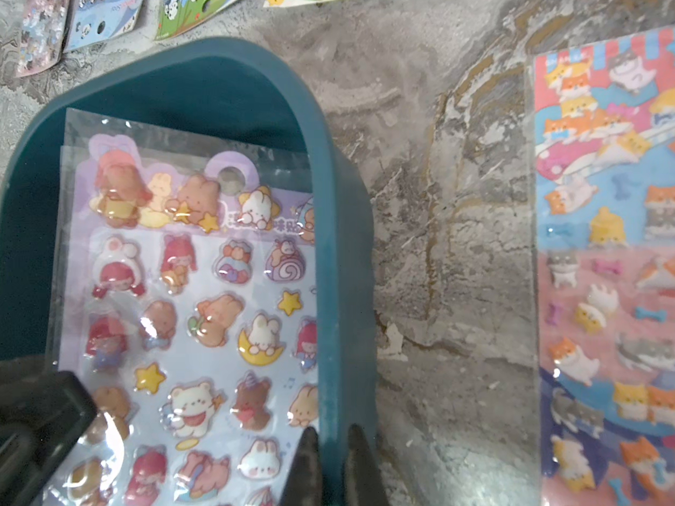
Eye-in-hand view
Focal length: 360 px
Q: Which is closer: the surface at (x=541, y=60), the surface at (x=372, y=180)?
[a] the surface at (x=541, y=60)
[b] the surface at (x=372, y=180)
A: [a]
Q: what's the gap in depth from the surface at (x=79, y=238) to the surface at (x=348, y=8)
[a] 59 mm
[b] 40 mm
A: [b]
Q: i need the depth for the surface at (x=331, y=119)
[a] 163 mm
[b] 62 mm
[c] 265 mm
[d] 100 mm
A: [a]
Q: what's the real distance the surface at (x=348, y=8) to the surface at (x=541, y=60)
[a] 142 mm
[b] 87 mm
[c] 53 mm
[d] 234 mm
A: [b]
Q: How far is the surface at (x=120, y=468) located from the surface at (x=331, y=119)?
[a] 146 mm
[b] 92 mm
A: [a]
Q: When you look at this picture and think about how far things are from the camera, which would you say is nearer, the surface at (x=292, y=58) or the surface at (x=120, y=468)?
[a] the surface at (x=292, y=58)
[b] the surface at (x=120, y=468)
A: [b]
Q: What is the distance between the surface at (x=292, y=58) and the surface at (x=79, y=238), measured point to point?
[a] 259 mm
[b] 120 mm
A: [b]
